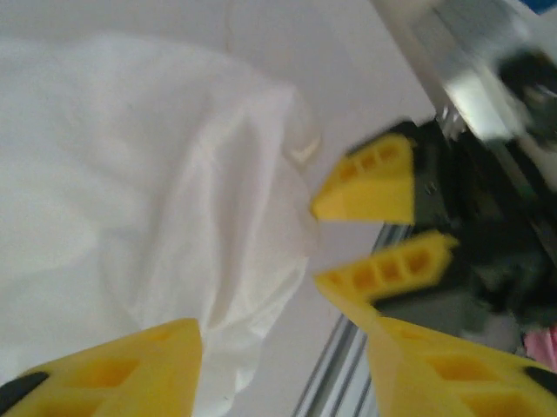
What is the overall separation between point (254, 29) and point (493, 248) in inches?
12.60

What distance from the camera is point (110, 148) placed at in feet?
0.796

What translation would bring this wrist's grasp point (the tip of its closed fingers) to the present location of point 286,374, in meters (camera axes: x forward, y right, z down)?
(0.206, 0.005, 0.112)

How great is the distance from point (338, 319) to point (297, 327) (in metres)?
0.056

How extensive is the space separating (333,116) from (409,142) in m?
0.241

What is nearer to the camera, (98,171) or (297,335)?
(98,171)

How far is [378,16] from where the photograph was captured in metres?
0.508

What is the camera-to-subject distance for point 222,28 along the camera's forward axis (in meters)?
0.325

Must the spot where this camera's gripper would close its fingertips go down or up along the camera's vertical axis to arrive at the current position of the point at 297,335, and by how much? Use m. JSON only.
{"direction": "down", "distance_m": 0.083}

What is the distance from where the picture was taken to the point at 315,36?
16.06 inches

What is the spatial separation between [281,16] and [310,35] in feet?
0.142

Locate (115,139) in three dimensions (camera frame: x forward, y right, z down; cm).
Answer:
(24.6, -11.8, -5.0)

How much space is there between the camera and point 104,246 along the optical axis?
228mm

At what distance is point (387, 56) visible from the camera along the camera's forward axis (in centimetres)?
50.3

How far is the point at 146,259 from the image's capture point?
242 millimetres

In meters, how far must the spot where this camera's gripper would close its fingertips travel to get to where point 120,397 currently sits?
0.046

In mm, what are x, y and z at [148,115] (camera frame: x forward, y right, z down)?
(264, -101, -72)

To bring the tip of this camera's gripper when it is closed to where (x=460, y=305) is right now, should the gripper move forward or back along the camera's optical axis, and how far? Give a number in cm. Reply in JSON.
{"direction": "forward", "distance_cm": 3.0}

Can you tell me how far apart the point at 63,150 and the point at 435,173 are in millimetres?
228

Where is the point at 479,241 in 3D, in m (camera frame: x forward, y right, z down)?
(0.124, 0.073, 0.012)

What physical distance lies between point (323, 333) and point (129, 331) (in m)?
0.183

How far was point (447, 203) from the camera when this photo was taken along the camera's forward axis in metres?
0.179

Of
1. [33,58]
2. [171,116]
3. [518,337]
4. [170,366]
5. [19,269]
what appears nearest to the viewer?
[170,366]

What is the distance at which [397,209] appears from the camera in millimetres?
195

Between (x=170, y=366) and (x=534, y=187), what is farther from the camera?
(x=534, y=187)

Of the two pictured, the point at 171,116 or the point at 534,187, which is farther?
the point at 171,116

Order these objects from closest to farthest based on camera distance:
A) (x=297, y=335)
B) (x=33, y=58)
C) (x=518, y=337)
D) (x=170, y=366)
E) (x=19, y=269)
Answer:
1. (x=170, y=366)
2. (x=19, y=269)
3. (x=33, y=58)
4. (x=297, y=335)
5. (x=518, y=337)
